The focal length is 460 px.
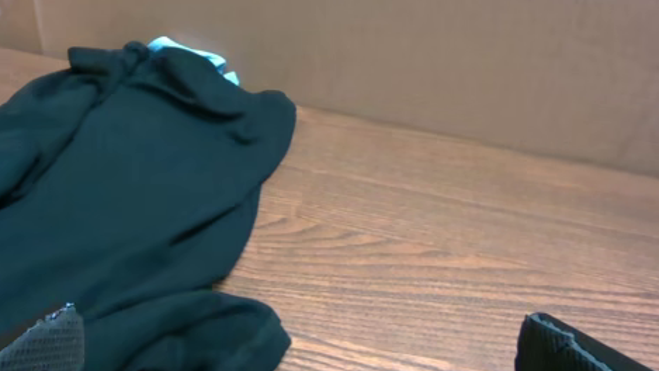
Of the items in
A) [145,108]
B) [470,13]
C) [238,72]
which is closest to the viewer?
[145,108]

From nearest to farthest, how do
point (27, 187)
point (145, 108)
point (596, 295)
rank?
point (27, 187), point (596, 295), point (145, 108)

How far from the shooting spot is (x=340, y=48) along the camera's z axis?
0.573 meters

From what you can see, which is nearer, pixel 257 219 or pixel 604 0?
pixel 257 219

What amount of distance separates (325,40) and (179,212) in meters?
0.314

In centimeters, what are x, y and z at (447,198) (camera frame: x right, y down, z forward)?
(12.3, 1.4, 48.9)

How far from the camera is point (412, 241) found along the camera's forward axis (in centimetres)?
41.6

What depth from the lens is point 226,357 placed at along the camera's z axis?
251mm

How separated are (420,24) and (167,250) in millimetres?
398

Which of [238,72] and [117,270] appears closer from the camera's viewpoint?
[117,270]

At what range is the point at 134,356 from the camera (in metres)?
0.237

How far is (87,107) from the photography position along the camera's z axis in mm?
470

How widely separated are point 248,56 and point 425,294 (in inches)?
15.23

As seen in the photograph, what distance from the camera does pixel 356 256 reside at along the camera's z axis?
38.4 cm

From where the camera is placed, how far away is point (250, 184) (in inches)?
16.84

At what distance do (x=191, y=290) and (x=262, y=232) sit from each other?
0.330 feet

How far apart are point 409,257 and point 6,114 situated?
40.4 cm

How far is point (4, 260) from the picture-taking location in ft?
0.925

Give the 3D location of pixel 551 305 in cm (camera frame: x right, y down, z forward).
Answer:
(17.8, 9.6, 38.0)

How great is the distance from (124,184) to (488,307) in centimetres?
31.1

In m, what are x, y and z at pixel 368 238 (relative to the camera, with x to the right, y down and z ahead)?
(0.034, 0.046, 0.407)

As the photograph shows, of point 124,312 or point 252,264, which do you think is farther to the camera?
point 252,264

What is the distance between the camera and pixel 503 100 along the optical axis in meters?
0.595
